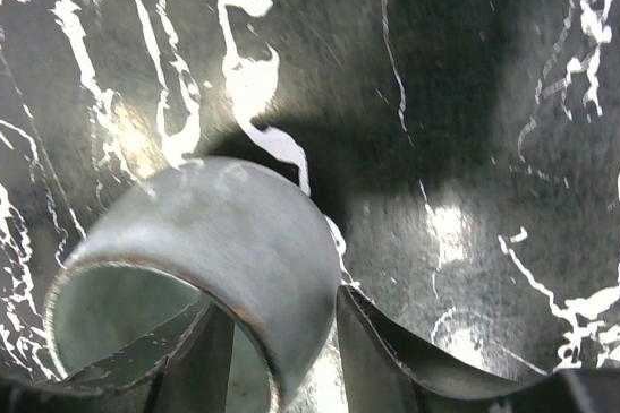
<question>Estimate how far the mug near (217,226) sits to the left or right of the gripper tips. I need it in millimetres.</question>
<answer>18 mm left.</answer>
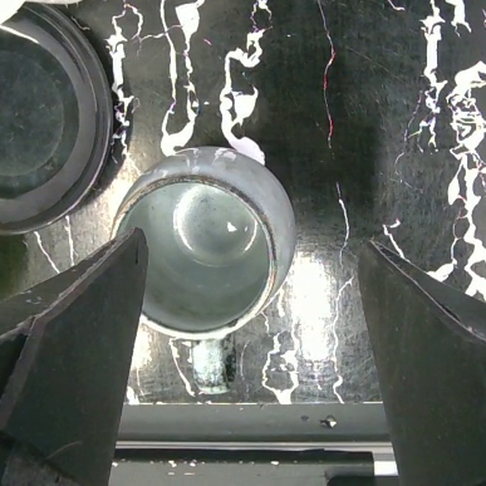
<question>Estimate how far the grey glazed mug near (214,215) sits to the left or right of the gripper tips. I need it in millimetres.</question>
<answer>23 mm left.</answer>
